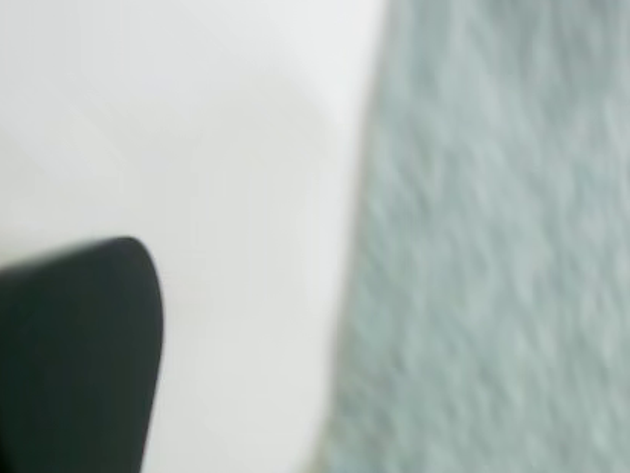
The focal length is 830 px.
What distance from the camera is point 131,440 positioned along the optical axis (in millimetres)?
103

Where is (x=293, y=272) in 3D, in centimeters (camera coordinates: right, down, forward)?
(-0.5, 1.1, 24.0)

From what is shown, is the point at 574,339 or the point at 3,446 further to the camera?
the point at 574,339

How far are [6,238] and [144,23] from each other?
0.078 m

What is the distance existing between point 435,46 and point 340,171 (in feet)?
0.144

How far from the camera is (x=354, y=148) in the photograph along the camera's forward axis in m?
0.241

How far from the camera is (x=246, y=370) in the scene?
238 millimetres

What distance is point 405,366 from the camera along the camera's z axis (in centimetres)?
22.3

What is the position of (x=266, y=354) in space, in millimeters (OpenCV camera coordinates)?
(-13, 34, 237)

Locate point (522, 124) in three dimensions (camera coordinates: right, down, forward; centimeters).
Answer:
(5.7, -3.1, 22.6)

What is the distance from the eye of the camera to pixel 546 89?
0.226 meters

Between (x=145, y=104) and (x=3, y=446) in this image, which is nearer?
(x=3, y=446)

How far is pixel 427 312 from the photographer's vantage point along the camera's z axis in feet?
0.734

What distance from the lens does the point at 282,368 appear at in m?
0.235

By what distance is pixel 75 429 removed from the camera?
0.090 m

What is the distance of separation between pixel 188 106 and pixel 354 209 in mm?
61

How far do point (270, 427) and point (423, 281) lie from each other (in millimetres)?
59

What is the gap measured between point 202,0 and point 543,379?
0.499 feet

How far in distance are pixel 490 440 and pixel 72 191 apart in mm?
147

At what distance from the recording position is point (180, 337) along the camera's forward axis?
0.811 feet
